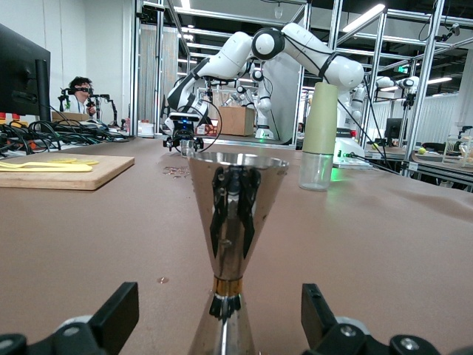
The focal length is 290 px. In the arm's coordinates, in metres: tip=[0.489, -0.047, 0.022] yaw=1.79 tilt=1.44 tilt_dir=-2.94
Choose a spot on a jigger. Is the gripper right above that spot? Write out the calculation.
Jigger: at (235, 185)
Going straight down, the gripper lands at: (221, 289)
Error right in the image ≈ 0.005 m
Error up in the image ≈ -0.035 m (measured parallel to the ground, though from here the point appears above the landing spot)
Image right, in the arm's axes = (cos(yaw), sin(yaw)) = (cos(1.79), sin(1.79)) = (-0.217, 0.976)
Image up, in the arm's axes = (-sin(yaw), cos(yaw)) = (-0.976, -0.217)
Move = error right · image right + error up · image up = 0.005 · (-0.217, 0.976) + (-0.035) · (-0.976, -0.217) = (0.033, 0.012) m
New position = tip + move = (0.489, -0.047) + (0.033, 0.012) = (0.522, -0.035) m
Distance to move = √(0.033² + 0.012²) = 0.035 m
Lined up (within 0.02 m)? 0.035 ≥ 0.02, so no
